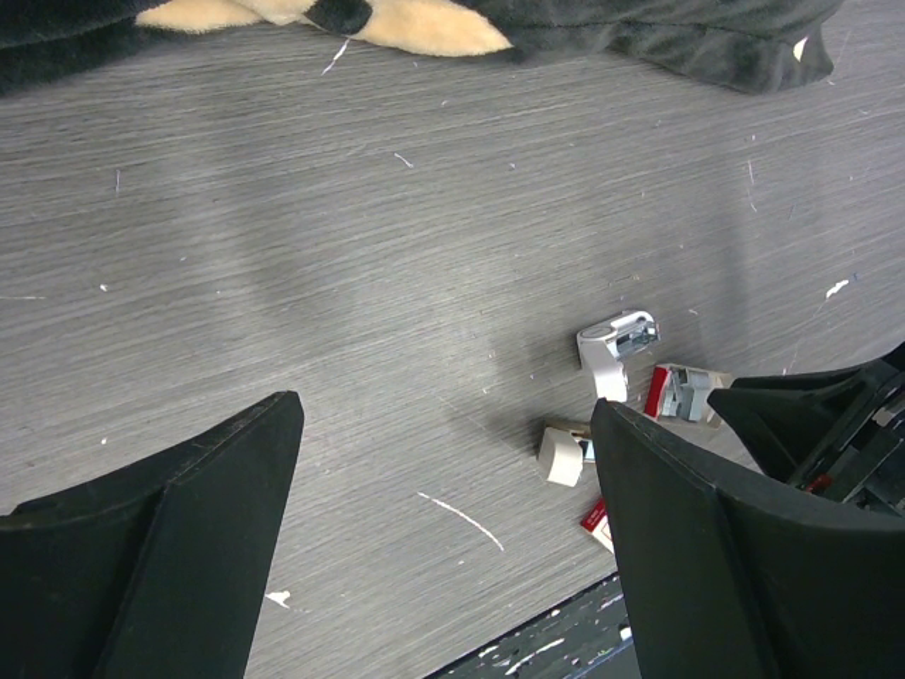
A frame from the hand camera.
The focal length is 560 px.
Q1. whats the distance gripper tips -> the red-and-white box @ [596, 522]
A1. 11.0 inches

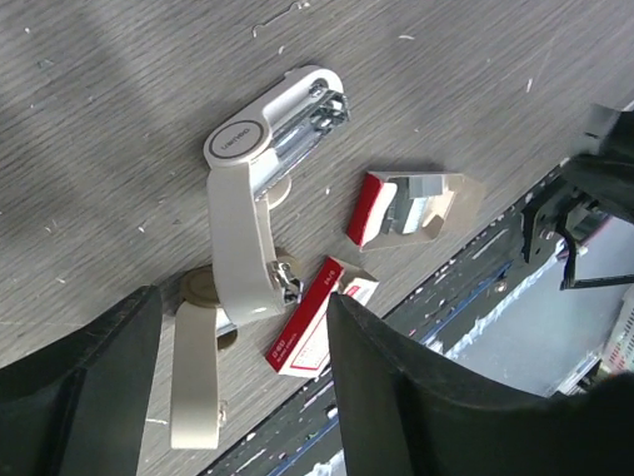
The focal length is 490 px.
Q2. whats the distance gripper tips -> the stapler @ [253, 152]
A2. 2.0 inches

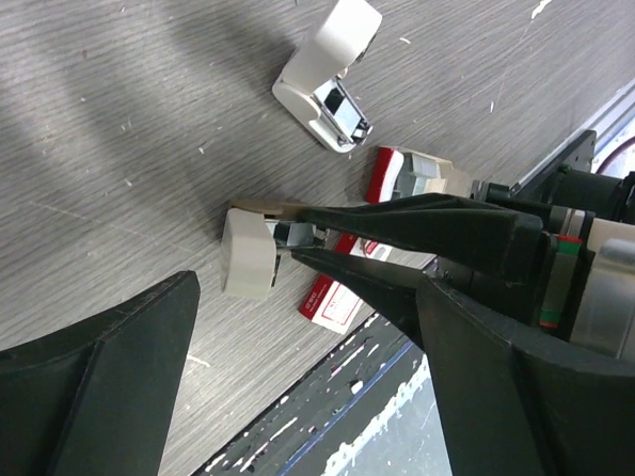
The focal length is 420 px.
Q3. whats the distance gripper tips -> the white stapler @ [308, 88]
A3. 3.2 inches

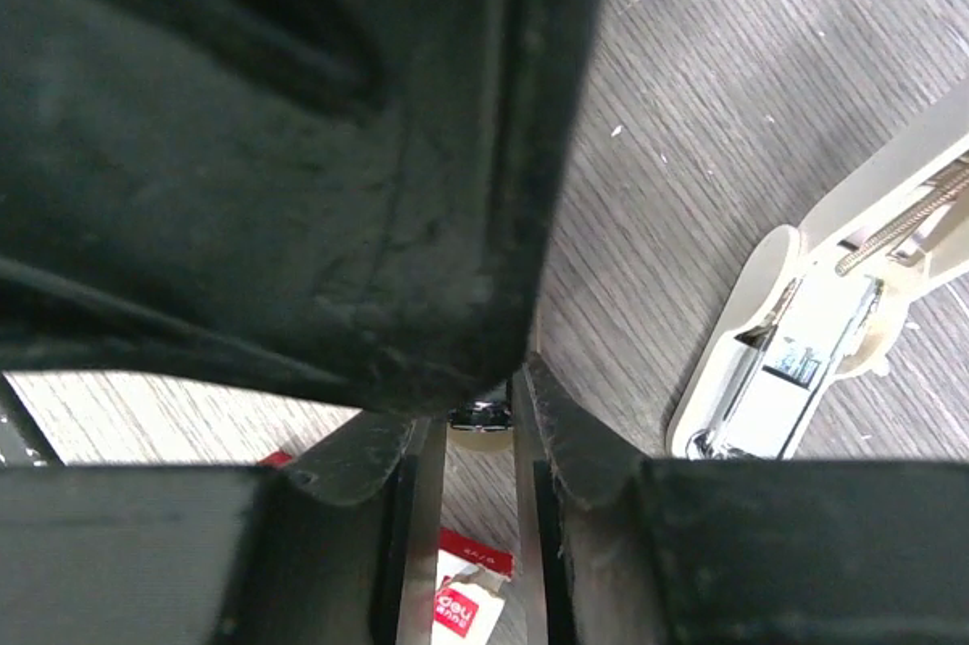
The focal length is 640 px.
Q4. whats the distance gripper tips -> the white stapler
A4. 3.0 inches

